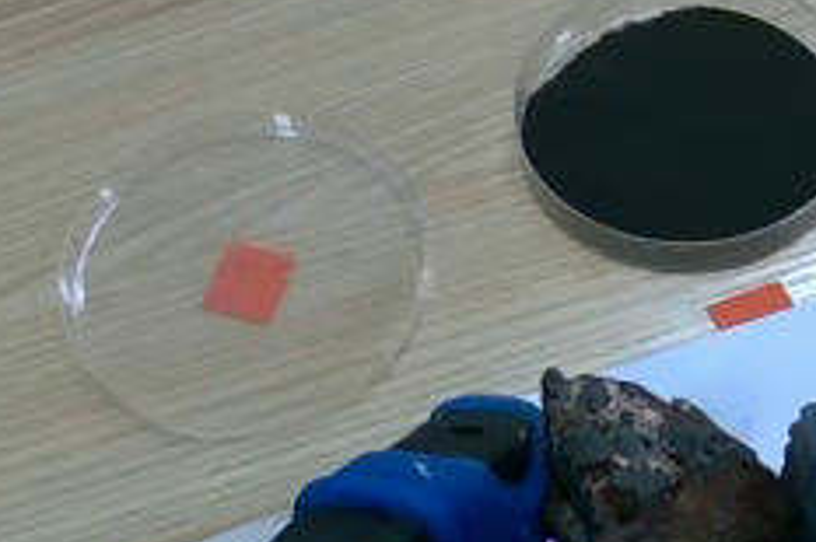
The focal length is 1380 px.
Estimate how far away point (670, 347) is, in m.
0.33
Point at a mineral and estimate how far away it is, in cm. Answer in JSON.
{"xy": [663, 529], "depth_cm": 13.2}
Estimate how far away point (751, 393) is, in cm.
32.6
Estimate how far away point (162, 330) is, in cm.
34.3
